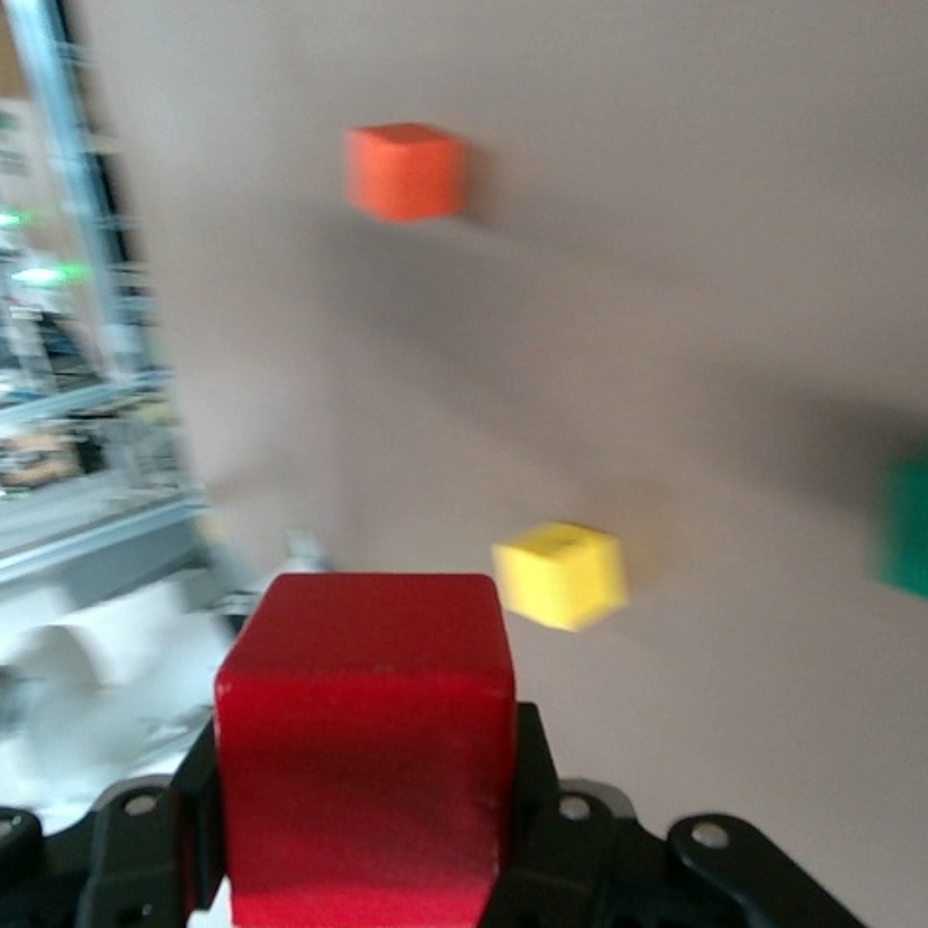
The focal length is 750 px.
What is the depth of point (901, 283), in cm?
28.1
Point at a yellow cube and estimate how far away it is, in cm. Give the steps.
Location: (563, 571)
Endpoints: (553, 522), (568, 629)
Apparent span = sqrt((568 - 553)^2 + (629 - 522)^2) = 108 px
Physical span ≈ 7.2 cm
Depth = focal length * physical span / apparent span = 750 * 7.2 / 108 = 50.0 cm
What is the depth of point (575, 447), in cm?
47.6
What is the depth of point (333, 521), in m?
0.899
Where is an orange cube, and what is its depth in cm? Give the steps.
Location: (408, 163)
Endpoints: (350, 173), (461, 173)
Apparent span = 461 - 350 = 111 px
Physical span ≈ 7.4 cm
Depth = focal length * physical span / apparent span = 750 * 7.4 / 111 = 50.0 cm
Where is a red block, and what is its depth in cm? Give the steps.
Location: (370, 704)
Endpoints: (219, 751), (513, 751)
Apparent span = 513 - 219 = 294 px
Physical span ≈ 5.0 cm
Depth = focal length * physical span / apparent span = 750 * 5.0 / 294 = 12.8 cm
